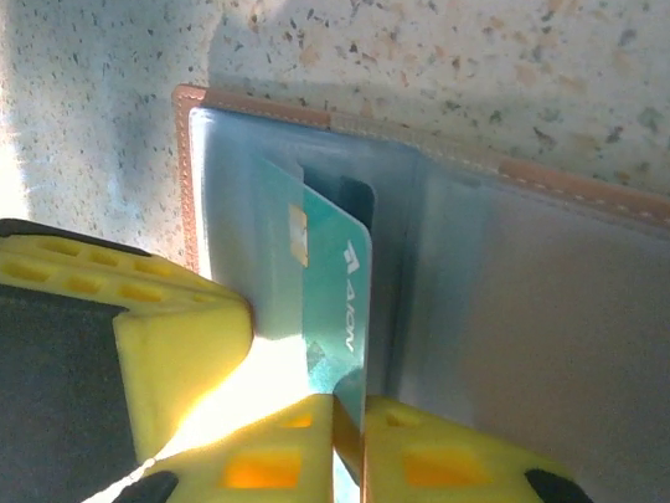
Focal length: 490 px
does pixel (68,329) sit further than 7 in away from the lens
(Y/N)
N
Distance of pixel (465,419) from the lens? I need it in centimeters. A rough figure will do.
10 cm
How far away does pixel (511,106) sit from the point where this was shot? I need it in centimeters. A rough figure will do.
8 cm
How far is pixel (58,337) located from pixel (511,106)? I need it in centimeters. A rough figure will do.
9 cm
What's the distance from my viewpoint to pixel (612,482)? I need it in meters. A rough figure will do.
0.08 m
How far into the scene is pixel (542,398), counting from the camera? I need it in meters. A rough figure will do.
0.09 m
